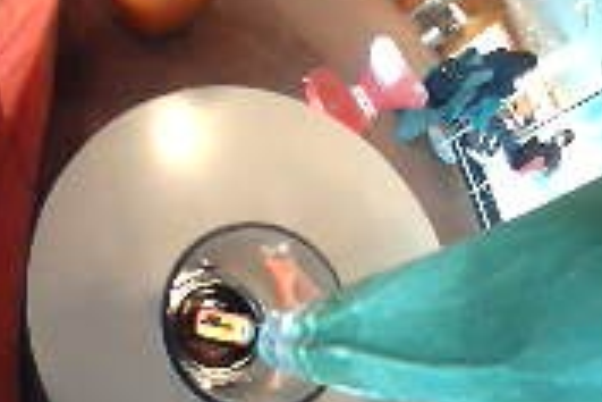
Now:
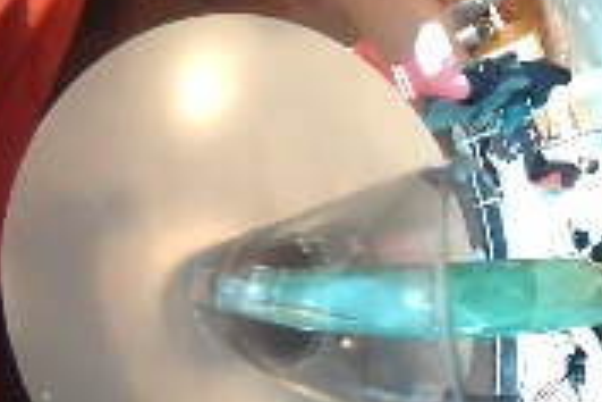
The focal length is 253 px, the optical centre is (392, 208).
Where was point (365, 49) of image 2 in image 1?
[324, 76]
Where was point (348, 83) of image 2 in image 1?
[284, 127]
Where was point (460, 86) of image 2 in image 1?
[421, 93]
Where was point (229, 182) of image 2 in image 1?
[184, 240]
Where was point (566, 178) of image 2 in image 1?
[550, 160]
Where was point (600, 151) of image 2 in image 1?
[582, 125]
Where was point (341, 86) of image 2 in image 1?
[277, 132]
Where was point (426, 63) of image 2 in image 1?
[387, 76]
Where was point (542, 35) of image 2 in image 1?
[506, 22]
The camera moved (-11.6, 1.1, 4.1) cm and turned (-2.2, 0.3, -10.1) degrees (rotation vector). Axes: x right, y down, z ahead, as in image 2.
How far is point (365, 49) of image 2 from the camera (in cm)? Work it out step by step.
In image 1: (324, 76)
Lens distortion: too large to triangulate
Depth ≈ 122.2 cm
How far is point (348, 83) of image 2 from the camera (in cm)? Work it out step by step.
In image 1: (284, 127)
Lens distortion: too large to triangulate
Depth ≈ 46.7 cm
